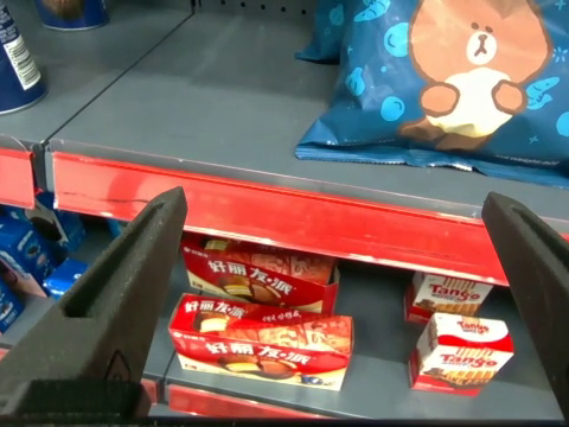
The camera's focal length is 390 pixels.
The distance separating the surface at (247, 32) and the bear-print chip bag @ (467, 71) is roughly 11.2 inches.
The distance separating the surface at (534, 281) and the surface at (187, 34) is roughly 17.2 inches.
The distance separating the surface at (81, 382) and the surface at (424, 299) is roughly 24.0 inches.
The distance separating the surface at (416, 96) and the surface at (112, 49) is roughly 12.5 inches.
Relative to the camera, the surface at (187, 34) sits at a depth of 17.1 inches.
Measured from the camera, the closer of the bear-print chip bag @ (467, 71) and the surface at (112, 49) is the bear-print chip bag @ (467, 71).
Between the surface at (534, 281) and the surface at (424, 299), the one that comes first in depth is the surface at (534, 281).
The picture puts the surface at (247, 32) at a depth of 17.4 inches.
